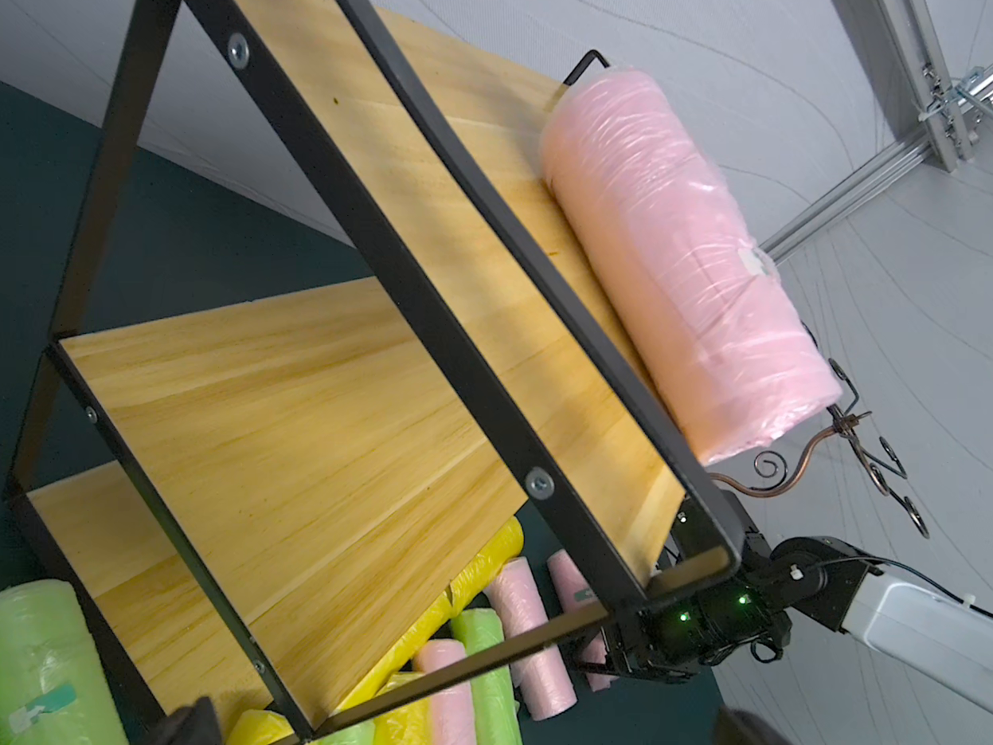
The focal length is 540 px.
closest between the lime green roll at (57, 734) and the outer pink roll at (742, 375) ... The outer pink roll
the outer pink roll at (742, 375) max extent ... 135 millimetres
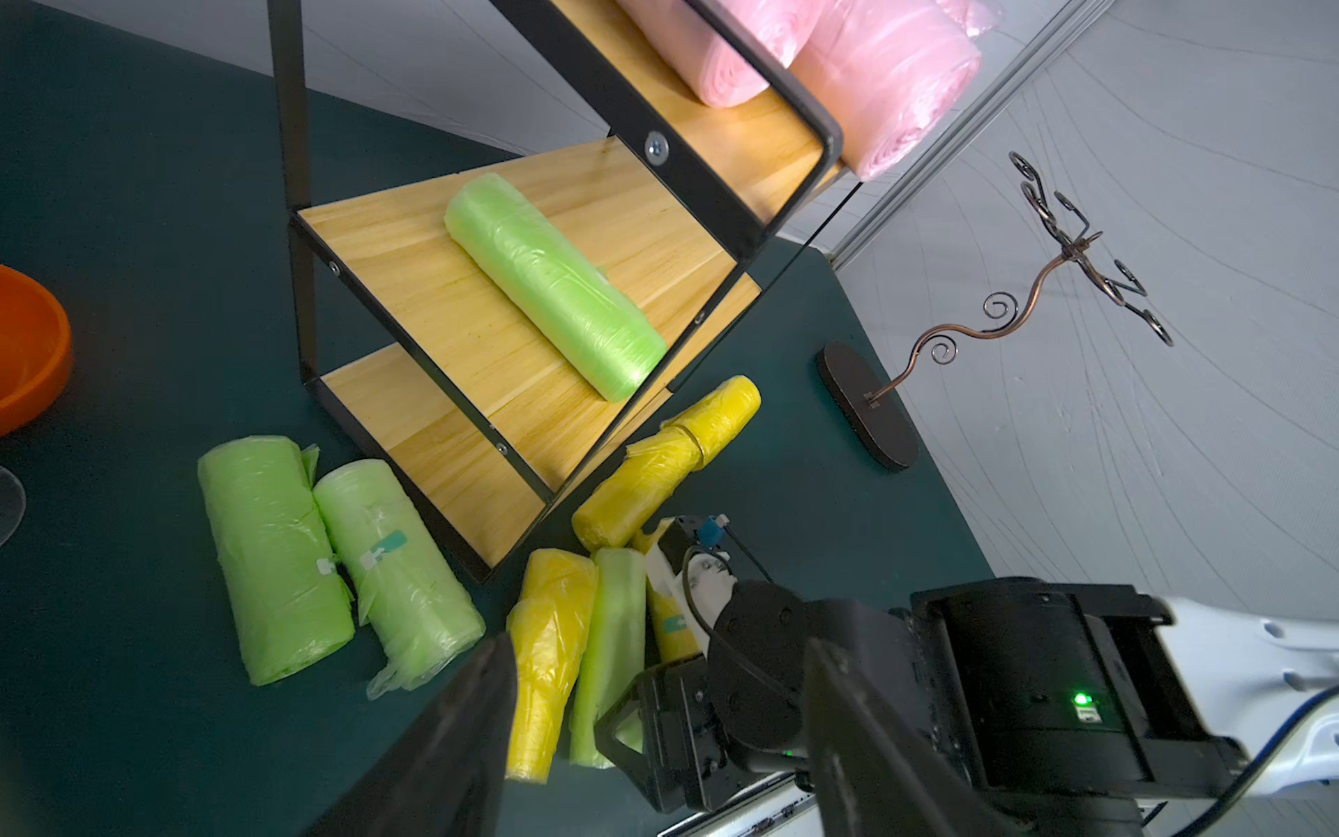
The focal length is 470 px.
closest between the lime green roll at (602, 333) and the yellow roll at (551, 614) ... The lime green roll
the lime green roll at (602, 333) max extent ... 139 millimetres
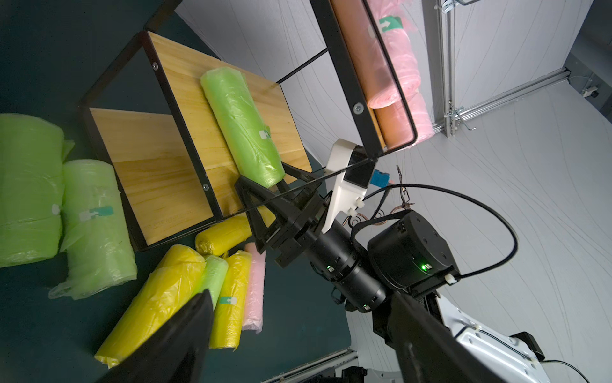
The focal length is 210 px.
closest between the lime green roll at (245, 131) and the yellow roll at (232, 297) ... The lime green roll
